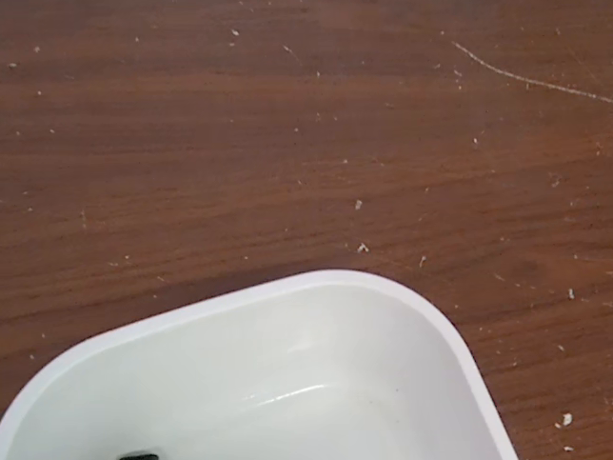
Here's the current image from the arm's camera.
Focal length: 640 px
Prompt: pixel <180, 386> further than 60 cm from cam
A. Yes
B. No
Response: B. No

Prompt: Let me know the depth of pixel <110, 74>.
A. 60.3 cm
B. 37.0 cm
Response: B. 37.0 cm

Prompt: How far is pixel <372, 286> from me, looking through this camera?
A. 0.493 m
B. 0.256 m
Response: B. 0.256 m

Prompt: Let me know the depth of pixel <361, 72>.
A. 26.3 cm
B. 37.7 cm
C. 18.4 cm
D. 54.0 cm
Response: B. 37.7 cm

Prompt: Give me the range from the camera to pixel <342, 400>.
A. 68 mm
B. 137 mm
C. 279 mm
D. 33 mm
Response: C. 279 mm

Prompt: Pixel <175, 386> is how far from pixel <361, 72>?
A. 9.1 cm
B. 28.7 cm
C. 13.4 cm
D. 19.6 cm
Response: D. 19.6 cm

